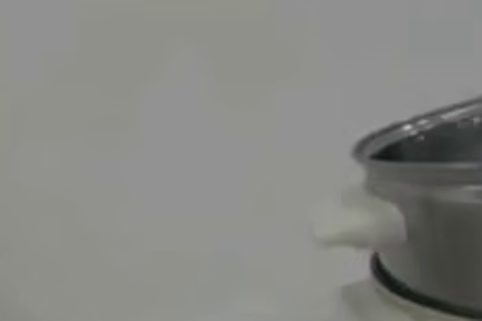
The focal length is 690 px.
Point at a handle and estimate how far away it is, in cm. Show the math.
Position in the image: (360, 222)
Edges: (315, 217), (402, 217)
Span in pixels = 402 - 315 = 87 px
True span: about 4.8 cm
Depth = focal length * true span / span in pixels = 690 * 4.8 / 87 = 38.1 cm
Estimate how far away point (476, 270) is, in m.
0.306
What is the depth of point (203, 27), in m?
0.668
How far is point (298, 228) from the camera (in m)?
0.684
